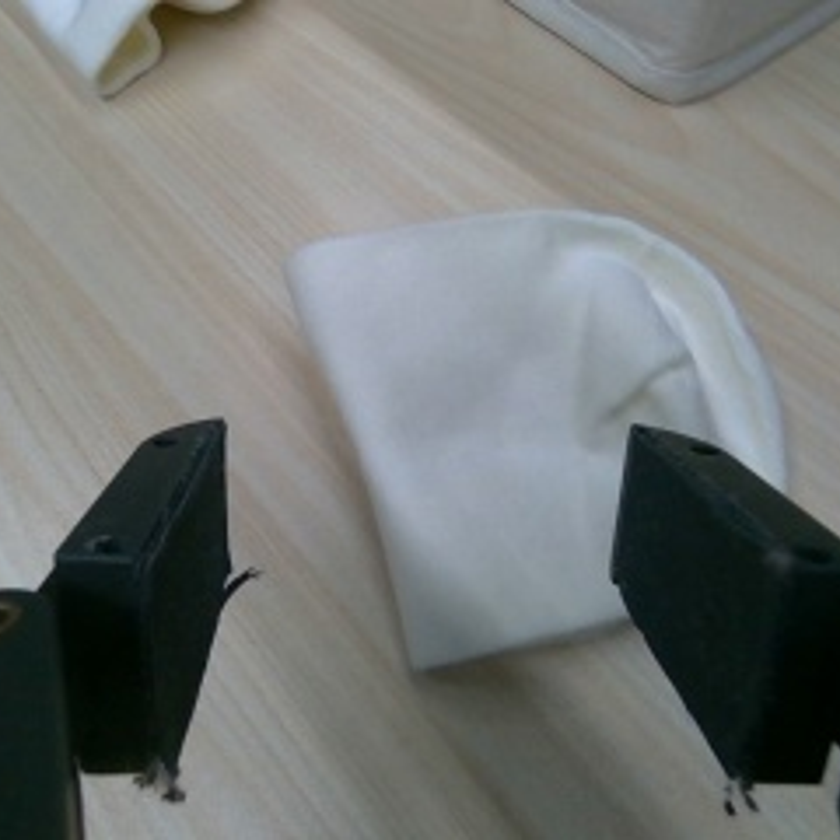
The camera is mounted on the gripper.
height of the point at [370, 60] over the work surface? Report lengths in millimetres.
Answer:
approximately 0 millimeters
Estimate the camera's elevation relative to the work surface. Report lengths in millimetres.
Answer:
approximately 151 millimeters
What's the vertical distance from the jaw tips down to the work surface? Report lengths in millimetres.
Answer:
approximately 45 millimeters
